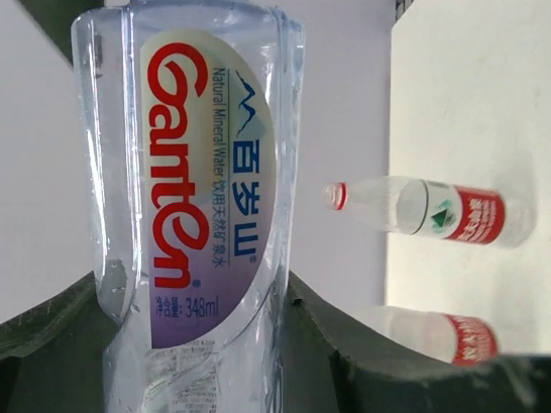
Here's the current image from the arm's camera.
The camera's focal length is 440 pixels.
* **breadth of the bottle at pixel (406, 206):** 5.9cm
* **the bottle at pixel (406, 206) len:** 22.8cm
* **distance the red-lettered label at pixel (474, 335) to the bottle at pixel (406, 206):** 14.8cm
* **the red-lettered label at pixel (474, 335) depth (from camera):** 44.3cm
